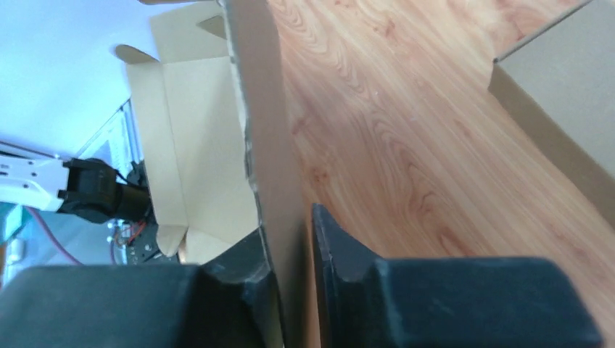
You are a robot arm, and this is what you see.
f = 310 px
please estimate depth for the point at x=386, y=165 It's about 37.3 centimetres away.
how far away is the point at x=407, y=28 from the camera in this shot It's 41.1 centimetres away.
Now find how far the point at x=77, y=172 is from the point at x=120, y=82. 32.0 centimetres
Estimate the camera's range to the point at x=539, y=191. Its depth is about 29.0 centimetres.
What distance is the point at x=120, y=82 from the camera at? Close to 69.4 centimetres.
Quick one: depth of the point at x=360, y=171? Approximately 38.7 centimetres.
